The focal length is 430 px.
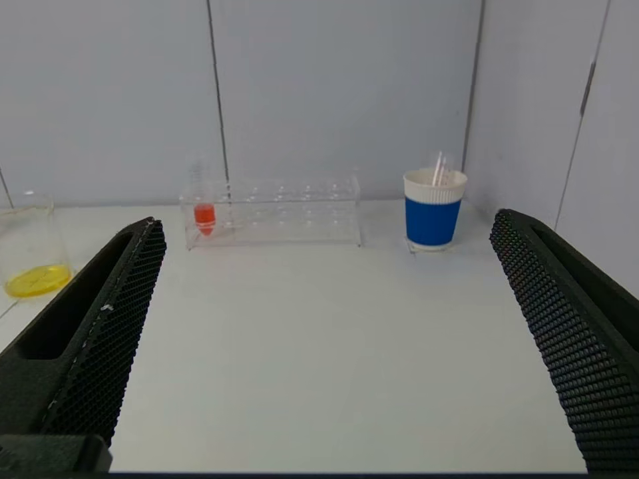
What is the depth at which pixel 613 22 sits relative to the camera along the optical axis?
38.3cm

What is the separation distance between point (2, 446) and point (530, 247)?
0.11 meters

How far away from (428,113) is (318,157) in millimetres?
189

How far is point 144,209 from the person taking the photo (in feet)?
2.35

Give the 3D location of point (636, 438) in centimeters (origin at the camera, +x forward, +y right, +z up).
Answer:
(7.4, 5.2, -3.3)

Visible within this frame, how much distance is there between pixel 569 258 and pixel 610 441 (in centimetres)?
4.0

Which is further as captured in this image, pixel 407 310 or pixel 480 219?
pixel 480 219

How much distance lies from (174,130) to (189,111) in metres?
0.04

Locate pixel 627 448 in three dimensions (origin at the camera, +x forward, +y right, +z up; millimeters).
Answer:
(76, 53, -36)

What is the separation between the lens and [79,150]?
2.331 feet

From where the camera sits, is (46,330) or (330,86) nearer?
(46,330)

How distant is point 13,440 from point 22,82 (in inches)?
31.07

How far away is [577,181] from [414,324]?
212mm

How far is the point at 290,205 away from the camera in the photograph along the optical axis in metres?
0.63

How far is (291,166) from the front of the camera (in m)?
0.73

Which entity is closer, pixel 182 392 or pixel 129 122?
pixel 182 392

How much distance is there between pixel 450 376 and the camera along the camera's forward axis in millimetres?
361

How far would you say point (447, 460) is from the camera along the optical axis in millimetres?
290

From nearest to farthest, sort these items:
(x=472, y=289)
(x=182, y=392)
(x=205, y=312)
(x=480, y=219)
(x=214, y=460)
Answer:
1. (x=214, y=460)
2. (x=182, y=392)
3. (x=205, y=312)
4. (x=472, y=289)
5. (x=480, y=219)

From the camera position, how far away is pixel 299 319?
1.420 feet

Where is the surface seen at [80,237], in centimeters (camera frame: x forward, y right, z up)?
(62.0, -35.4, 0.3)

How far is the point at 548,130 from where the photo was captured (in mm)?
485

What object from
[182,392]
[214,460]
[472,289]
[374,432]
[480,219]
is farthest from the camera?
[480,219]
